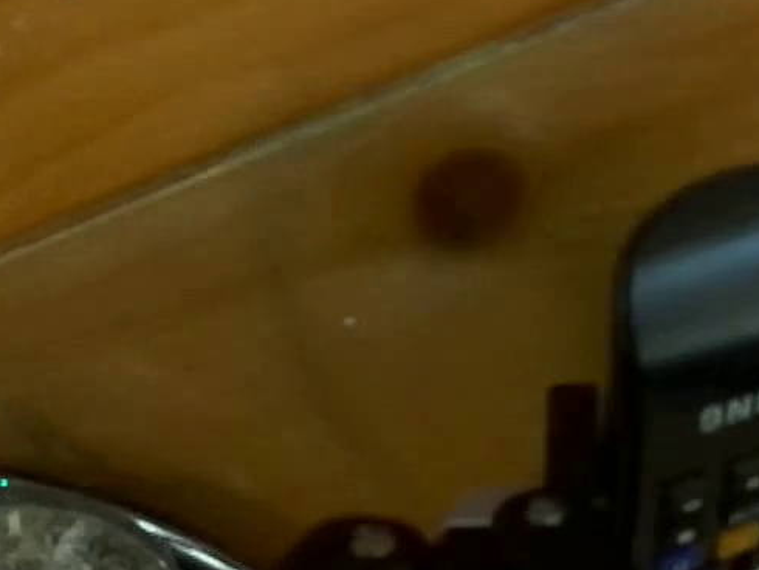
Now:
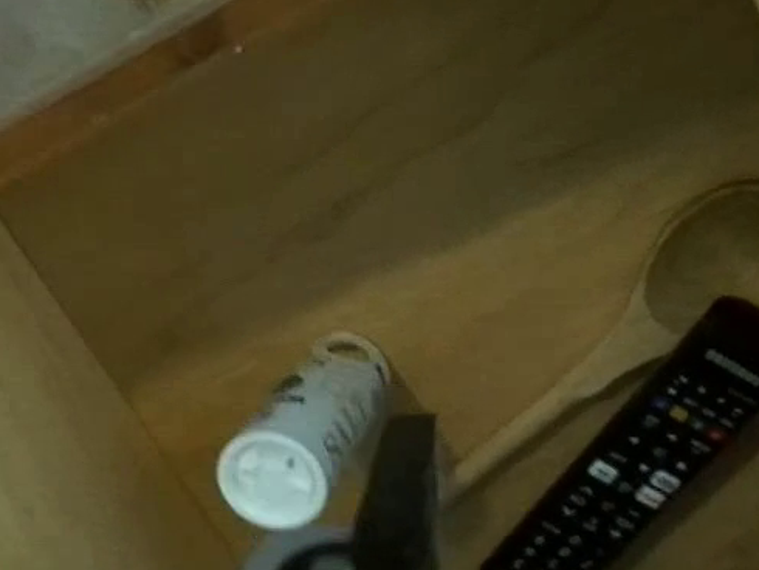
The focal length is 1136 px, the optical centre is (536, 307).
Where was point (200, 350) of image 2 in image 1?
out of view
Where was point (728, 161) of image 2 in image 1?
out of view
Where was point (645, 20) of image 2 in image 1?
out of view
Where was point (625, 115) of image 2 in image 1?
out of view
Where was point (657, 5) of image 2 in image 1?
out of view
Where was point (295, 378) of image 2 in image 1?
out of view
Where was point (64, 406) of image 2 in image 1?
out of view
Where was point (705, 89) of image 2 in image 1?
out of view
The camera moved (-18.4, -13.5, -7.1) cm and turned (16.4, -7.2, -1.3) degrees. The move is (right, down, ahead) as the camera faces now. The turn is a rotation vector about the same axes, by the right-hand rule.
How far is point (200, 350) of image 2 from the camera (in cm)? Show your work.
Match in image 1: out of view, so can't triangulate
Estimated depth ≈ 50.6 cm
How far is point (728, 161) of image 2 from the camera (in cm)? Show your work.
Match in image 1: out of view, so can't triangulate
Estimated depth ≈ 43.2 cm
